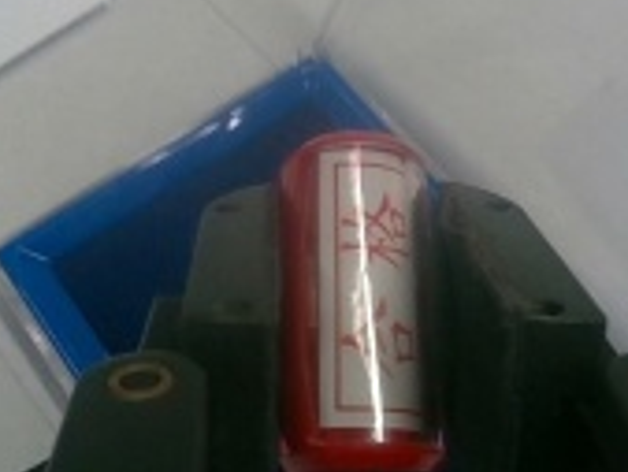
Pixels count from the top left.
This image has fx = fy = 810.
For the glossy red cylindrical stamp @ [351, 302] versus the surface at [261, 57], closer to the camera is the glossy red cylindrical stamp @ [351, 302].
The estimated depth of the surface at [250, 340] from the camera is seventy-six millimetres.
The surface at [484, 183] sits one hundred ninety millimetres from the camera.
Of the surface at [529, 250] and the surface at [429, 87], the one nearer the lens is the surface at [529, 250].
